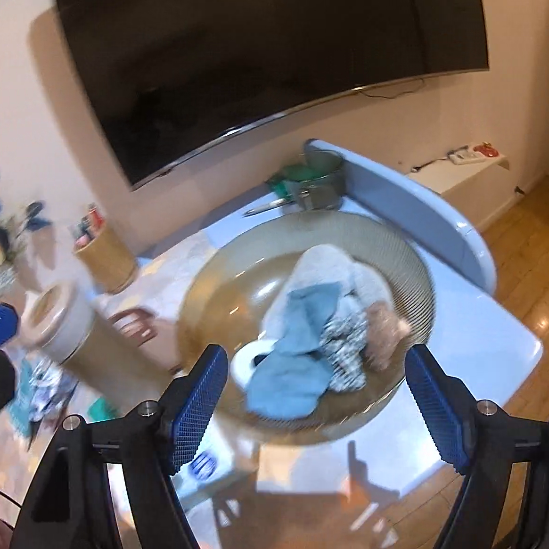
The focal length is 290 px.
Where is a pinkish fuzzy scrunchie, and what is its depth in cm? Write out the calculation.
Position in the image: (382, 334)
Edges: (386, 368), (388, 304)
Apparent size = √((388 − 386)² + (368 − 304)²) = 64 px
Real size ≈ 6.1 cm
Distance from the camera = focal length × real size ÷ apparent size = 290 × 6.1 ÷ 64 = 27.6 cm
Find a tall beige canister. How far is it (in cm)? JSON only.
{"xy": [71, 334], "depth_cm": 15.5}
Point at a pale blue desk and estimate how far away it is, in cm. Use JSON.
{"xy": [500, 330], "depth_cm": 27.8}
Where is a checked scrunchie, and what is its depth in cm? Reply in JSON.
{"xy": [347, 353], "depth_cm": 26.3}
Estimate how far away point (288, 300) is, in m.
0.323
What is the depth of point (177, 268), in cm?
45.2
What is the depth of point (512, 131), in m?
1.002
